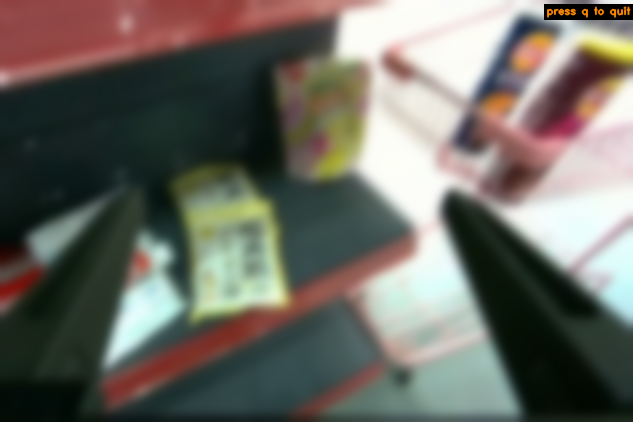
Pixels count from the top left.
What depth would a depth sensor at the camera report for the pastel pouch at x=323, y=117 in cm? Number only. 63.6
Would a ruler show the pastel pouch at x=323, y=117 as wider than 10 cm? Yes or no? Yes.
